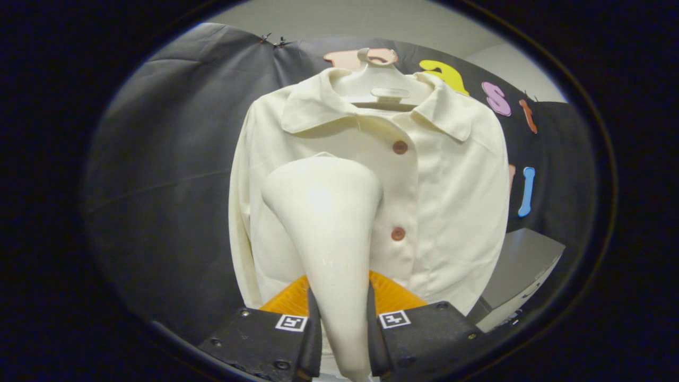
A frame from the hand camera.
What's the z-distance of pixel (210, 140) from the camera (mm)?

Maybe 291 mm.

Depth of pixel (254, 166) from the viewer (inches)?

Its depth is about 7.3 in.

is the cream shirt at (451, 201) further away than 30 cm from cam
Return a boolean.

False

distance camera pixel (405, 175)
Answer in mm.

167 mm, roughly.

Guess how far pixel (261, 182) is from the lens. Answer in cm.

It's about 18.5 cm away.

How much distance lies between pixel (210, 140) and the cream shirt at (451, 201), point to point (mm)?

I get 474 mm.

